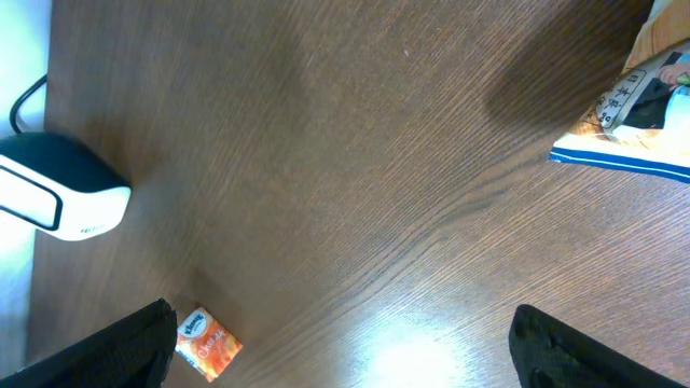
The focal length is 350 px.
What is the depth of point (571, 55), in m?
0.200
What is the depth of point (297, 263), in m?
0.354
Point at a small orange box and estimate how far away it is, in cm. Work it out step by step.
Location: (209, 346)
Opposite edges: (183, 323), (227, 365)
Span in pixels = √((227 - 183)² + (365 - 323)²) = 61 px
Actual span ≈ 7.5 cm
Distance = focal length · actual span / span in pixels = 350 · 7.5 / 61 = 43.0 cm
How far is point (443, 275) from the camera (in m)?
0.293
